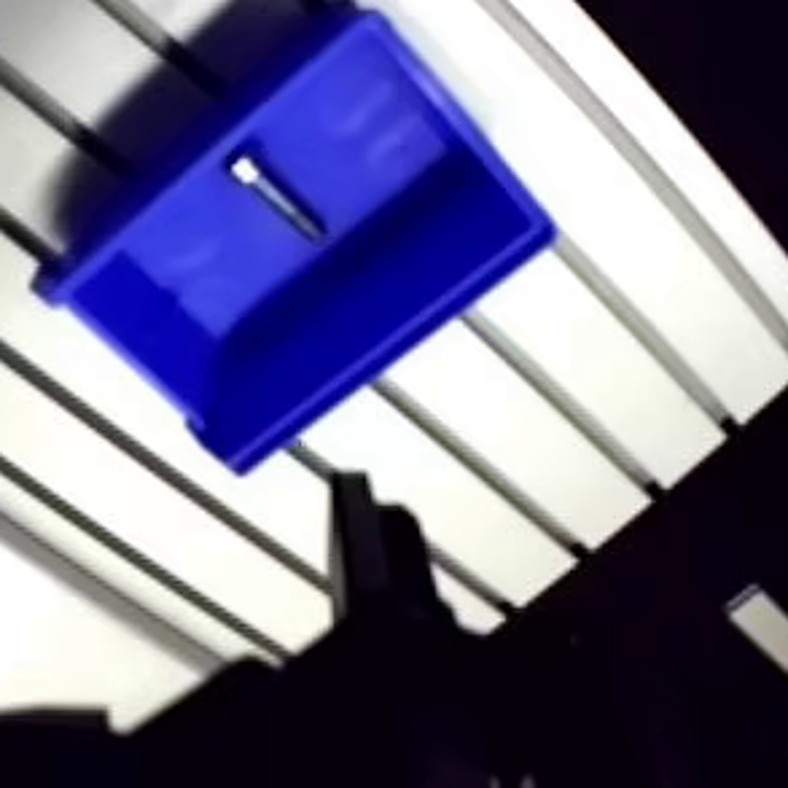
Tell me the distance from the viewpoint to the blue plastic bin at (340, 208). 0.414 meters or so.
